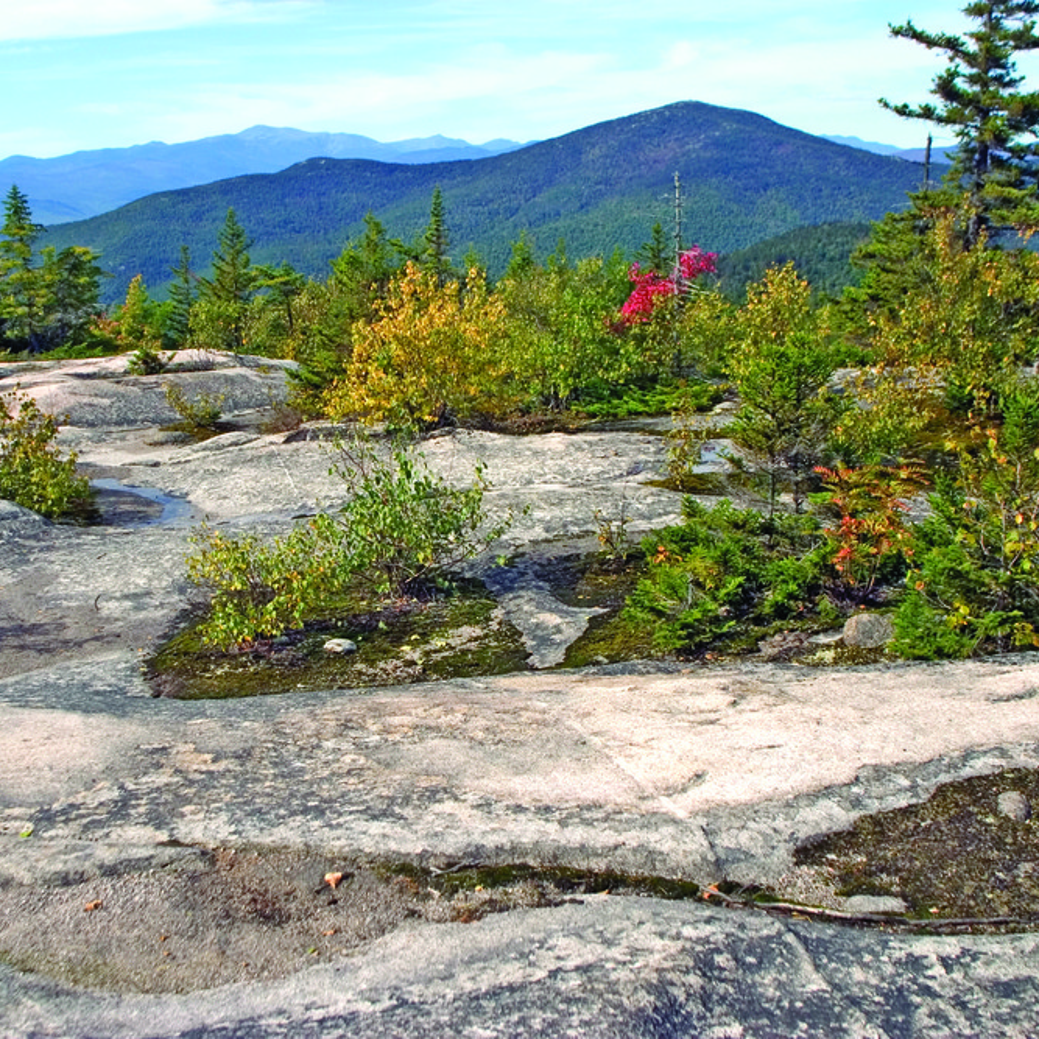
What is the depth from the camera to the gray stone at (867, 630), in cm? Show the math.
Opposite edges: (842, 630), (894, 630)
Real span parallel to the image plane ≈ 40.9 cm
Apparent span = 894 − 842 = 52 px
Focal length ≈ 1060 px
Depth = focal length × real span / apparent span = 1060 × 40.9 / 52 = 833.7 cm
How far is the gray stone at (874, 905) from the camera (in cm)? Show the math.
Opposite edges: (840, 902), (908, 907)
Real span parallel to the image plane ≈ 30.4 cm
Apparent span = √((908 − 840)² + (907 − 902)²) = 68 px
Depth = focal length × real span / apparent span = 1060 × 30.4 / 68 = 473.9 cm
